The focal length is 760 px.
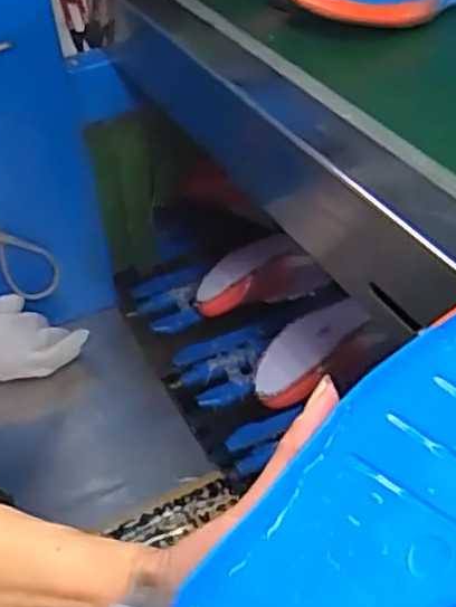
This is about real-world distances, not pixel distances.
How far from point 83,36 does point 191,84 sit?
0.830 feet

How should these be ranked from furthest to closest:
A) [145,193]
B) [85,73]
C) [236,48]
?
[145,193] → [85,73] → [236,48]

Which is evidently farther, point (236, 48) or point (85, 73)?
point (85, 73)

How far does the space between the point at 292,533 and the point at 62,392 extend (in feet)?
1.932

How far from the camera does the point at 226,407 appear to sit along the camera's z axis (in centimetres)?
84.6

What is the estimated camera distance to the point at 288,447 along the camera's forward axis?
1.003 ft

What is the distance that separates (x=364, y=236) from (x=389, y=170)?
51 mm

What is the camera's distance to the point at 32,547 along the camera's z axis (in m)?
0.331

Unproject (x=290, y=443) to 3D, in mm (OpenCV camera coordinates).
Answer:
(25, 56, 307)

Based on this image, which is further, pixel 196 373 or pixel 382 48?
pixel 196 373

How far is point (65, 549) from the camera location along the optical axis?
0.330m

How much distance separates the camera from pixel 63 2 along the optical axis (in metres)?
0.734

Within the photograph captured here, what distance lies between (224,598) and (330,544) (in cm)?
4.4

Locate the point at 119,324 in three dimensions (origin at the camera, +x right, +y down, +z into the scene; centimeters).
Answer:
(-13.1, 2.6, 91.1)

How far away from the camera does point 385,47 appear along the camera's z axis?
22.61 inches

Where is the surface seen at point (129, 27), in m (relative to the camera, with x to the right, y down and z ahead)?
(-0.100, -0.277, 0.755)

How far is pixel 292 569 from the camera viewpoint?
27.8 cm

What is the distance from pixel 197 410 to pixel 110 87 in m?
0.358

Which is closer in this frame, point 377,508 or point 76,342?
point 377,508

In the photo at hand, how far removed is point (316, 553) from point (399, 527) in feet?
0.104

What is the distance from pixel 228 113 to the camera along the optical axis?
1.744ft

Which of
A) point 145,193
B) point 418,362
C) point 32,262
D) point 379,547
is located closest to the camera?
point 379,547

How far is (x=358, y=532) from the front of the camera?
275mm
